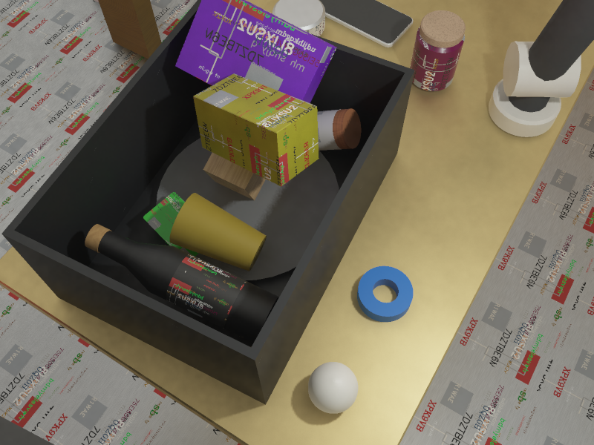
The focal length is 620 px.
I'd like the distance from the camera to the surface at 281,363. Use a full sentence.

The surface at 281,363 lies at roughly 71.2 cm from the camera.

What's the camera's distance to the ball at 333,387? Use a full sentence.

Along the camera's viewing axis, the ball at 333,387 is 67.7 cm out.

Quick one: the surface at 278,332 nearer the lens than the cup at 216,233?

Yes.

Need depth of the box at 258,127 from the camera. Use a full sentence.

From the viewpoint of this photo, the box at 258,127 is 66.3 cm away.

How far would I have to move to get from the surface at 36,351 to the ball at 333,387 in a straight line? Use a full sentence.

The real-world distance between the surface at 36,351 and the ball at 333,387 is approximately 128.8 cm.

